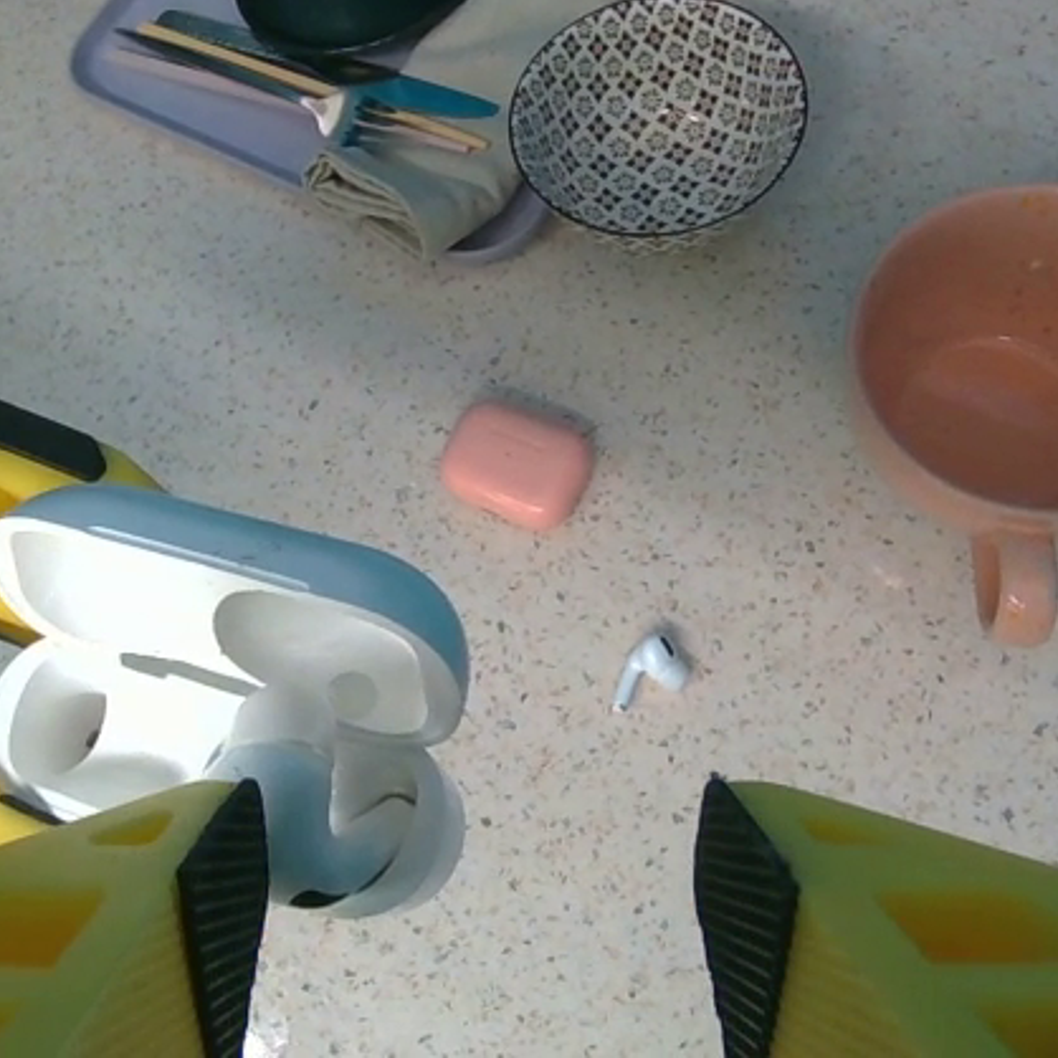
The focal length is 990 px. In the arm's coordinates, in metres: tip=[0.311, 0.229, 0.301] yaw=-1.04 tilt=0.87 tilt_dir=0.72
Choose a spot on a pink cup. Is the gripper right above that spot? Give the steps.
Pink cup: pixel (1044, 375)
Going straight down, the gripper lands at: (654, 853)
Gap right in the image ≈ 0.160 m
Gap up in the image ≈ 0.167 m
Image right, in the arm's axes = (cos(yaw), sin(yaw)) = (cos(-1.04), sin(-1.04)) = (0.506, -0.862)
Image up, in the arm's axes = (-sin(yaw), cos(yaw)) = (0.862, 0.506)
Move = gap right × image right + gap up × image up = 0.160 × (0.506, -0.862) + 0.167 × (0.862, 0.506) = (0.225, -0.053) m
Goal = tip + move = (0.311, 0.229) + (0.225, -0.053) = (0.536, 0.176) m
Distance to move = √(0.225² + (-0.053)²) = 0.231 m
Lined up (within 0.02 m)? 0.231 ≥ 0.02, so no
